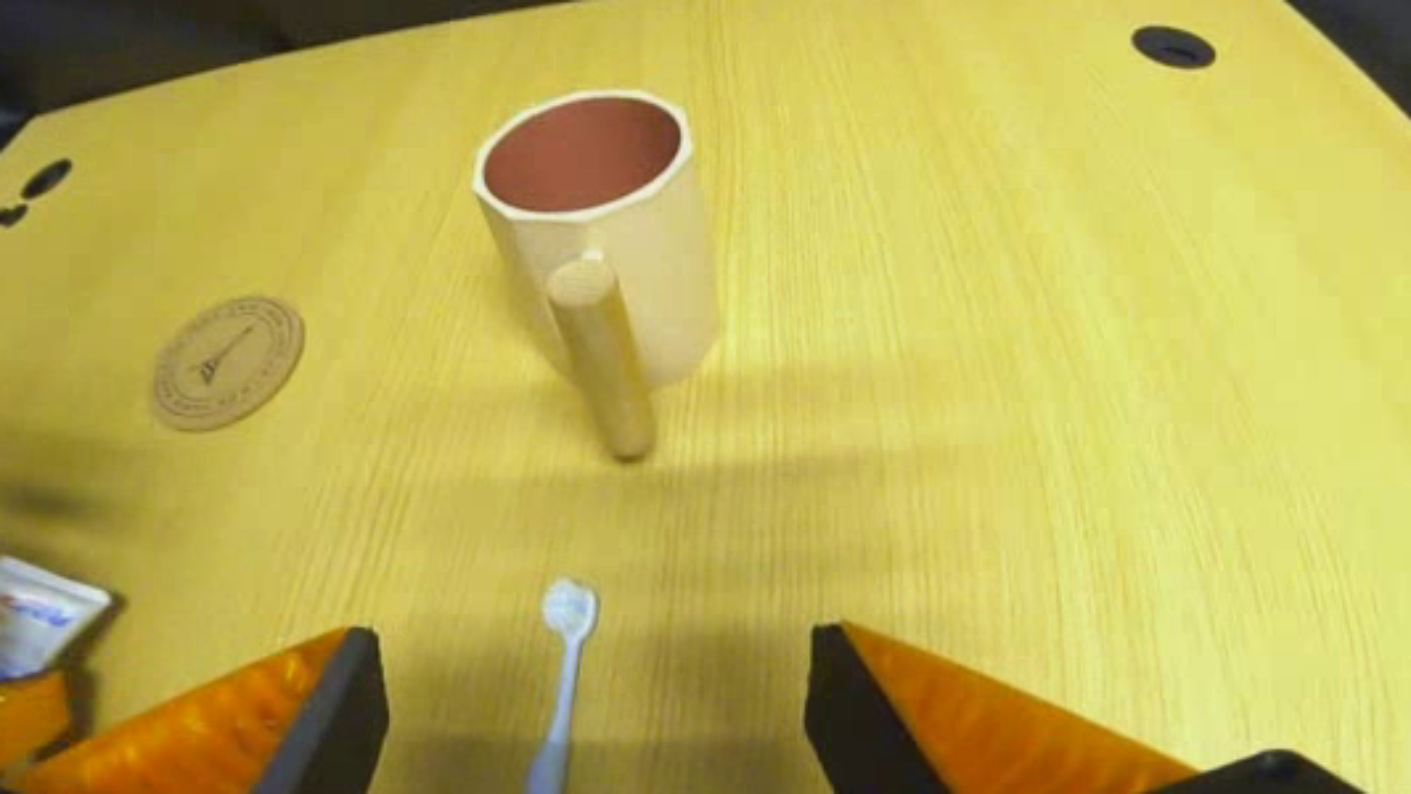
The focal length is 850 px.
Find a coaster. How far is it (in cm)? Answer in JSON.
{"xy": [228, 355], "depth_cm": 39.4}
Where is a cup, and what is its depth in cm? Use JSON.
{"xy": [583, 170], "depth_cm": 32.8}
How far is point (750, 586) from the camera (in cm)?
24.9
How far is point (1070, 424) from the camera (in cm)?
25.7
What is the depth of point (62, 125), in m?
0.703
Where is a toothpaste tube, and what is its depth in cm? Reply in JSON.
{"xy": [41, 607], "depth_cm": 26.7}
